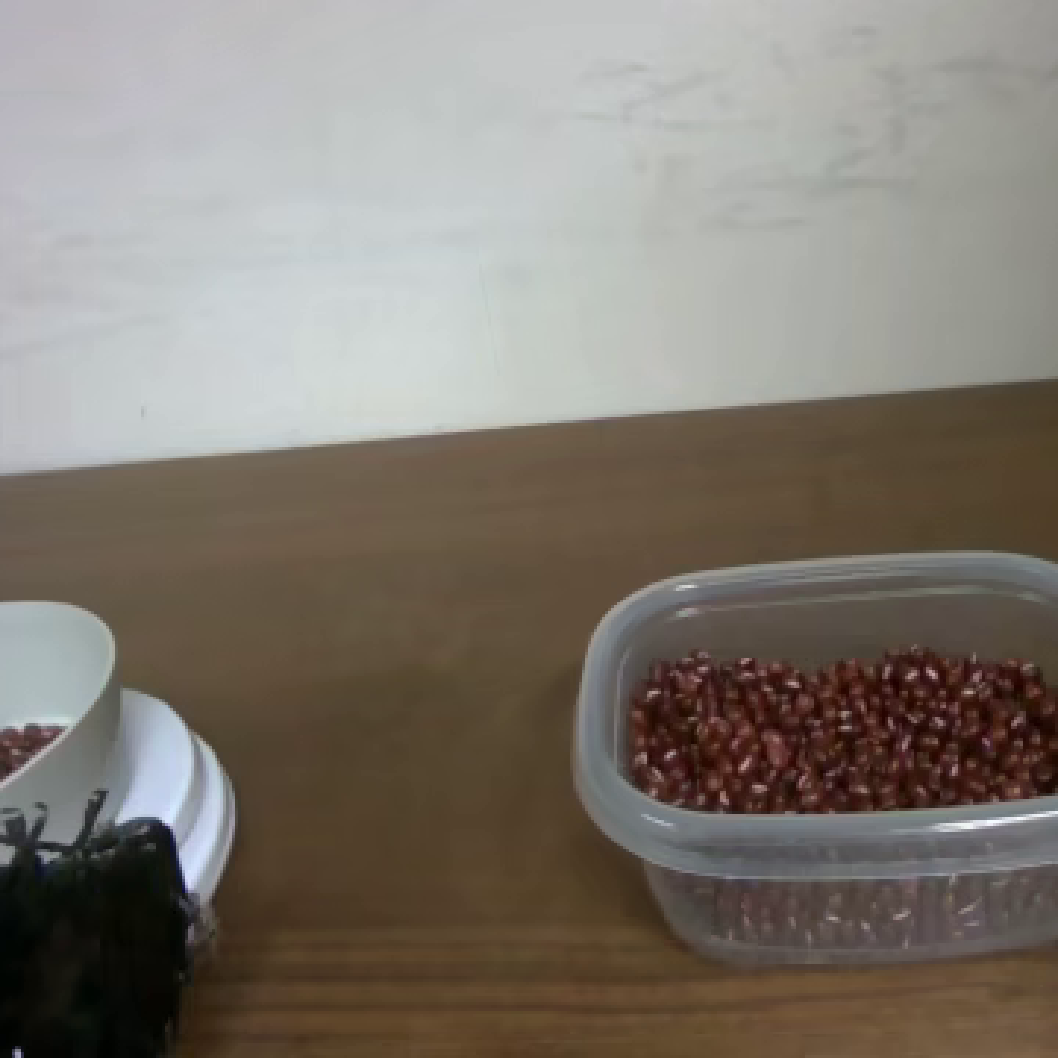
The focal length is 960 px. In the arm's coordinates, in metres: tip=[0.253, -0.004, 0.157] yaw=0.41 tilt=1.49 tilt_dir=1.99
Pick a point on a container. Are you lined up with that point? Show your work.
Container: at (889, 747)
Going straight down, the gripper lands: below the picture
Error right in the picture ≈ 0.055 m
Error up in the picture ≈ 0.149 m
Picture right, in the arm's axes = (cos(yaw), sin(yaw)) = (cos(0.41), sin(0.41)) = (0.917, 0.399)
Picture up, in the arm's axes = (-sin(yaw), cos(yaw)) = (-0.399, 0.917)
Move = error right · picture right + error up · picture up = 0.055 · (0.917, 0.399) + 0.149 · (-0.399, 0.917) = (-0.009, 0.159) m
Goal = tip + move = (0.253, -0.004) + (-0.009, 0.159) = (0.244, 0.155) m
Distance to move = √((-0.009)² + 0.159²) = 0.159 m
Lined up (within 0.02 m)? 0.159 ≥ 0.02, so no
